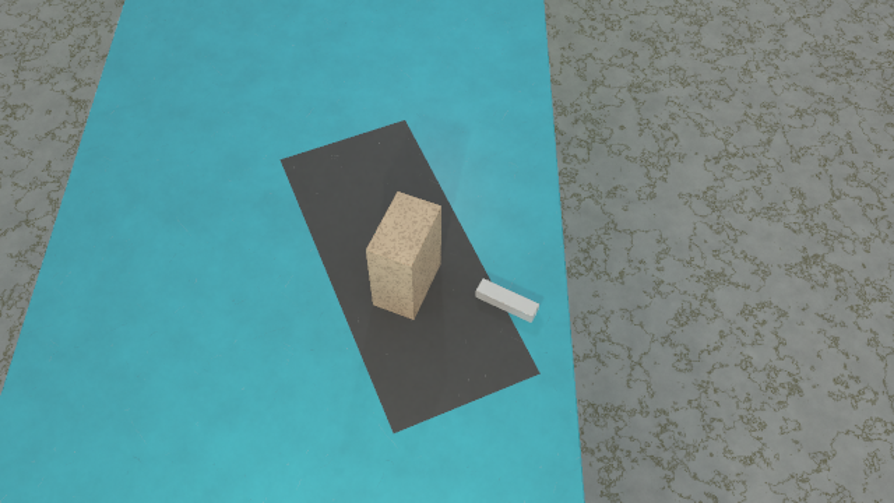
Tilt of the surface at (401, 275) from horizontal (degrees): 90°
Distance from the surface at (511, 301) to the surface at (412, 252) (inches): 8 inches
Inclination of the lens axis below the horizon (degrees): 58°
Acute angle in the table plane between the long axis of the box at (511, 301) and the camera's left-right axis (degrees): 28°
